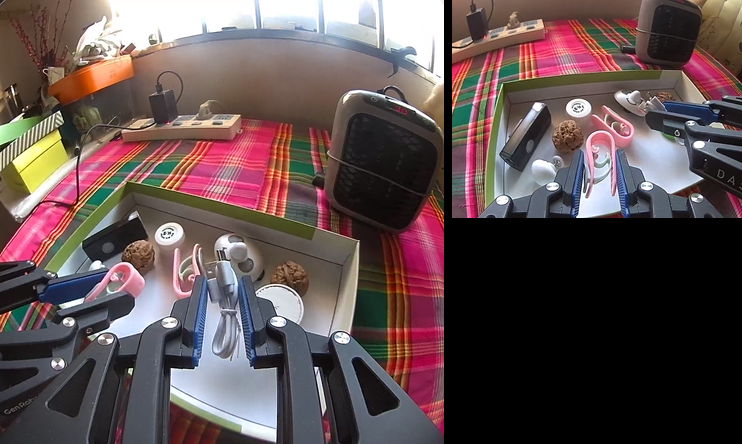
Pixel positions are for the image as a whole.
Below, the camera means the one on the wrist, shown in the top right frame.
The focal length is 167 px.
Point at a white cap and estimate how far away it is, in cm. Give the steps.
Location: (579, 109)
Opposite edges: (566, 113), (591, 113)
Size in the image = 591 - 566 = 25 px
Physical size: about 2.5 cm
Distance from the camera = focal length * physical size / size in the image = 167 * 2.5 / 25 = 16.7 cm
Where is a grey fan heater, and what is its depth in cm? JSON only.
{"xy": [669, 27], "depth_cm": 22.9}
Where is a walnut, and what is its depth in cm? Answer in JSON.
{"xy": [568, 135], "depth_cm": 14.1}
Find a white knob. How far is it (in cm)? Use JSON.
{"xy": [543, 171], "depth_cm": 12.0}
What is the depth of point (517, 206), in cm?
6.4
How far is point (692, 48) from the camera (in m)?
0.25
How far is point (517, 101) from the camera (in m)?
0.19
